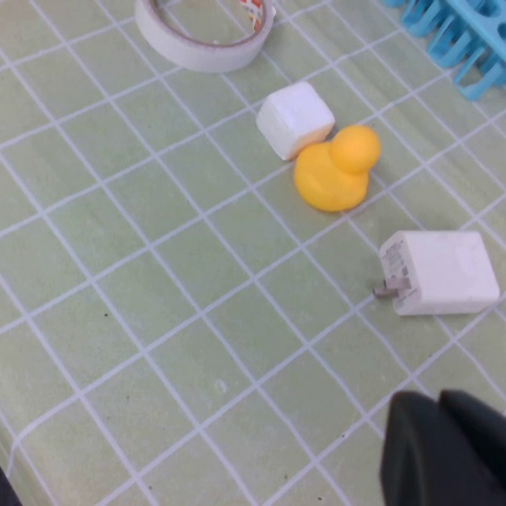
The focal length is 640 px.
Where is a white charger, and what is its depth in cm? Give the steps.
Pixel: (440, 272)
Opposite edges: (438, 231), (438, 314)
Apparent size = 314 - 231 = 83 px
Actual size ≈ 5.0 cm
Depth = focal length · actual size / apparent size = 640 · 5.0 / 83 = 38.6 cm
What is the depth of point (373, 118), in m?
0.459
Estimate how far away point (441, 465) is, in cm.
8.6
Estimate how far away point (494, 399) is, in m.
0.381
